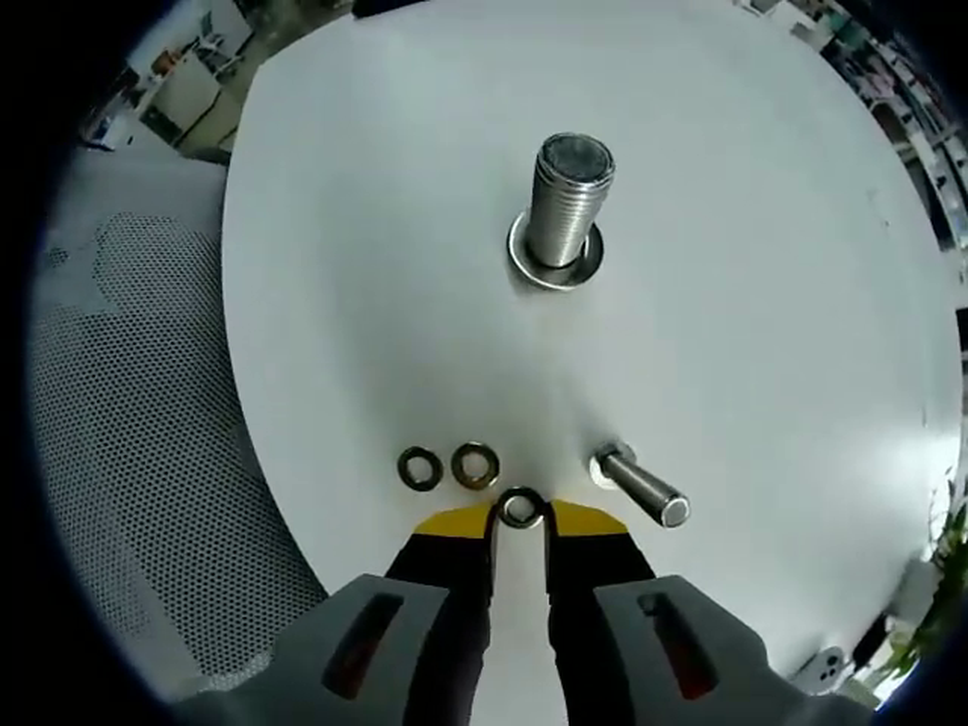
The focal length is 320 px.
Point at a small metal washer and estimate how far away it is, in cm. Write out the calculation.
Position in the image: (472, 483)
Edges: (451, 466), (498, 466)
Size in the image = 498 - 451 = 47 px
Actual size ≈ 1.9 cm
Distance = focal length * actual size / size in the image = 320 * 1.9 / 47 = 12.9 cm
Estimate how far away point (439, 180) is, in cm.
13.3
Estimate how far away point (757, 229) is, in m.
0.13
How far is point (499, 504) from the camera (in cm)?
12.2
